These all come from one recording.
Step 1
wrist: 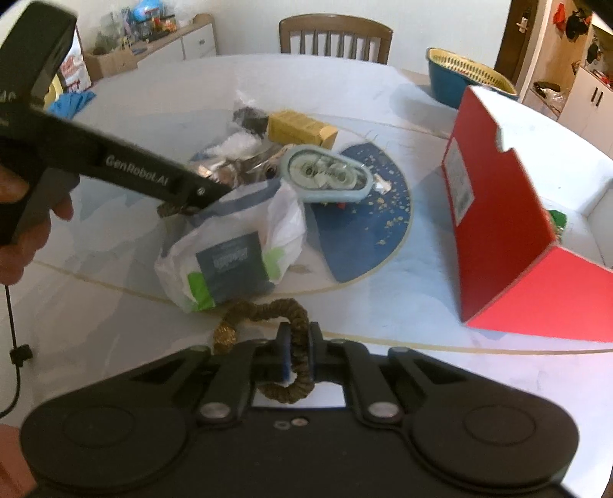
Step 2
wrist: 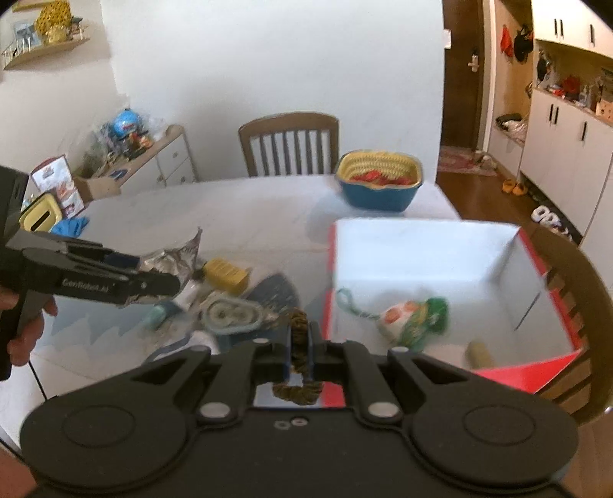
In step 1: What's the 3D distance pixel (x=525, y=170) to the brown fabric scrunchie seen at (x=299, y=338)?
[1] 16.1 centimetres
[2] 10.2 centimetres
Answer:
1
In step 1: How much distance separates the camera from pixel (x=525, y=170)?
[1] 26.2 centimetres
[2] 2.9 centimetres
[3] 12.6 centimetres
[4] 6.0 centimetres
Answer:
3
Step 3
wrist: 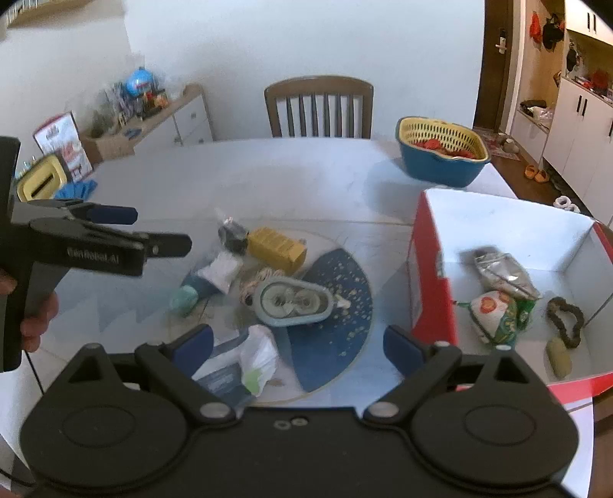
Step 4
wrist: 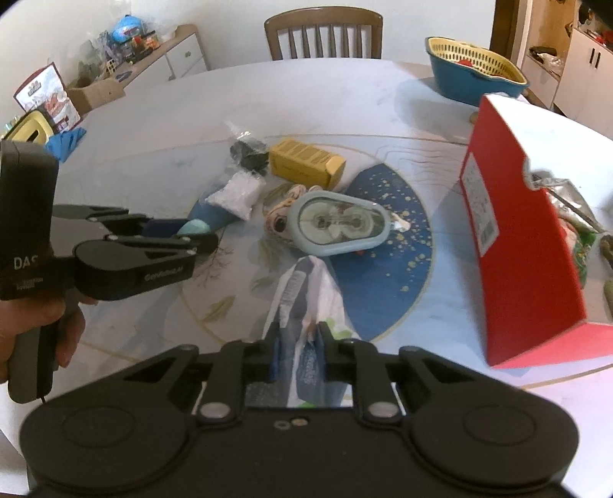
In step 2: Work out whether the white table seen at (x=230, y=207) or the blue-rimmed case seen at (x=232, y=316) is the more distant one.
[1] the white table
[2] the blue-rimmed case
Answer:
1
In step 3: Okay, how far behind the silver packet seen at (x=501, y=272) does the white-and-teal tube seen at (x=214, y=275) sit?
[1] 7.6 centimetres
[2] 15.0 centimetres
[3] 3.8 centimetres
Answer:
1
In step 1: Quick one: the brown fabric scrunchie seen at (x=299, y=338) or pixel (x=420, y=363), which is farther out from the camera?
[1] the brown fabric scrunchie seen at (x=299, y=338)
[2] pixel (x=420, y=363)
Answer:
1
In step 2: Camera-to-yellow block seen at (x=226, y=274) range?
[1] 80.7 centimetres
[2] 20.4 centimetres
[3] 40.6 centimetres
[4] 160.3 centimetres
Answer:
3
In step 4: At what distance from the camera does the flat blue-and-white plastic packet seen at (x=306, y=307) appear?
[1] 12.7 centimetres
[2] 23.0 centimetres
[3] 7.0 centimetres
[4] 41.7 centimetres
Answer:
1
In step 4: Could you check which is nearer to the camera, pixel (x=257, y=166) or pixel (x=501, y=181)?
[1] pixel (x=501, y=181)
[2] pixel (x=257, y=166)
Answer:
1
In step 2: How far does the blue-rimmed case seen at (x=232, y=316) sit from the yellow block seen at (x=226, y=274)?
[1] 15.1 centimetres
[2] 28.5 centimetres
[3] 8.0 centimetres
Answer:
3
